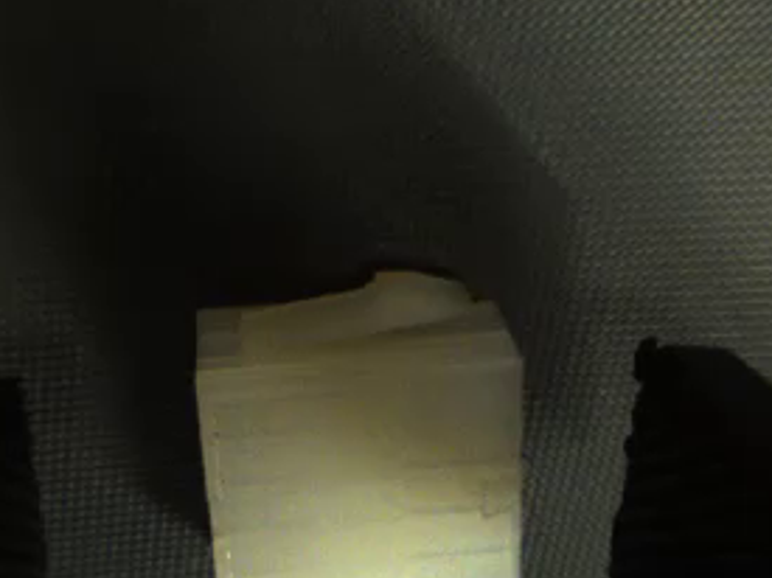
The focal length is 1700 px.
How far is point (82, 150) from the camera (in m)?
0.14
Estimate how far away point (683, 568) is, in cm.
10.9
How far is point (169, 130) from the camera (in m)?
0.14
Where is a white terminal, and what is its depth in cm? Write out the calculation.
Position in the image: (363, 464)
Endpoints: (202, 473), (523, 440)
Size in the image = sqrt((523 - 202)^2 + (473 - 440)^2) = 323 px
Real size: about 2.4 cm
Depth = focal length * real size / size in the image = 1700 * 2.4 / 323 = 12.6 cm
